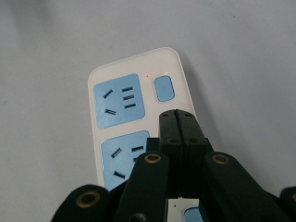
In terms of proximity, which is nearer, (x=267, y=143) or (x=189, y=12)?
(x=267, y=143)

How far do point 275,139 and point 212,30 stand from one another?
10.1cm

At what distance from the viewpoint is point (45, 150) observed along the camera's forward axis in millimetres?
177

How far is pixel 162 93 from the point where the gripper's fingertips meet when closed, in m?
0.029

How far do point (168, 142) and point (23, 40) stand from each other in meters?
0.226

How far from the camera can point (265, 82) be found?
0.485 feet

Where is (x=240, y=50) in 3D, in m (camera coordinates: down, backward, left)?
(-0.049, -0.160, -0.075)

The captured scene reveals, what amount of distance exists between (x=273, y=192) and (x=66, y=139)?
162 millimetres

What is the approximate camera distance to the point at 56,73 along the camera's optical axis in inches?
7.85

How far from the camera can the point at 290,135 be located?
134 mm

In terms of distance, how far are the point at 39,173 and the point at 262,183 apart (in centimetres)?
17.3

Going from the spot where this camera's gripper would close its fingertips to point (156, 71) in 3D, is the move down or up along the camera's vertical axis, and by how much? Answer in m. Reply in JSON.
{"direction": "up", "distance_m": 0.034}

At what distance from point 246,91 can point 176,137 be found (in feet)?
0.325

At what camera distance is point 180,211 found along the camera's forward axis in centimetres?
11.1

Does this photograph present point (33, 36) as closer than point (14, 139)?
No

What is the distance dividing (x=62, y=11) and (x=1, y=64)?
0.287 ft

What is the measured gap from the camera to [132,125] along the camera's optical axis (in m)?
0.133

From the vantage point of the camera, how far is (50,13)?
22.7 cm

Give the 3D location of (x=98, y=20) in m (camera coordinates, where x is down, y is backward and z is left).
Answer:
(-0.092, -0.206, 0.050)

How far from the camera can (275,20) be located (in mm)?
160

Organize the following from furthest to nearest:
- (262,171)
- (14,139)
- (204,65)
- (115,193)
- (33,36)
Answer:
(33,36)
(14,139)
(204,65)
(262,171)
(115,193)

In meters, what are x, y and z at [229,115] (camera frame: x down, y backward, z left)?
(0.003, -0.147, -0.061)

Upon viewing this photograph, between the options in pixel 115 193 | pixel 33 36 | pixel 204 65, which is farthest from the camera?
pixel 33 36

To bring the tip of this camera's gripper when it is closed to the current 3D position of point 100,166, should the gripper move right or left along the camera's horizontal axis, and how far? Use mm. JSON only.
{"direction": "left", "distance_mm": 43}

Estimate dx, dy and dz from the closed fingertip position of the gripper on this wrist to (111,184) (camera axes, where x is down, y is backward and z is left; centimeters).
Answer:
(3.9, -1.3, 3.5)

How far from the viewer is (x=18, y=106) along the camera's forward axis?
199 millimetres
